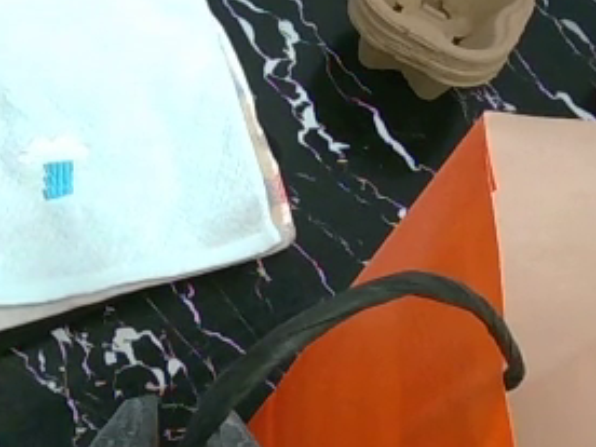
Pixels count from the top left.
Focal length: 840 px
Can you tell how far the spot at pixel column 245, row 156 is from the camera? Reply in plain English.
It's roughly 480 mm from the lens.
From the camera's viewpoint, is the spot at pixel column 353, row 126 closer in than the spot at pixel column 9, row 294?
No
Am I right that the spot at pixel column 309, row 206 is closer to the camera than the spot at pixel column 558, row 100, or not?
Yes
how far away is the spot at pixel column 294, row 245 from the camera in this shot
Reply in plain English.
The spot at pixel column 294, row 245 sits about 502 mm away.
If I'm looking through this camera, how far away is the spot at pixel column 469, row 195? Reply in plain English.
Looks like 225 mm.
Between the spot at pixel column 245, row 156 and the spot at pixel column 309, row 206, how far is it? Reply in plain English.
About 60 mm, straight-line.
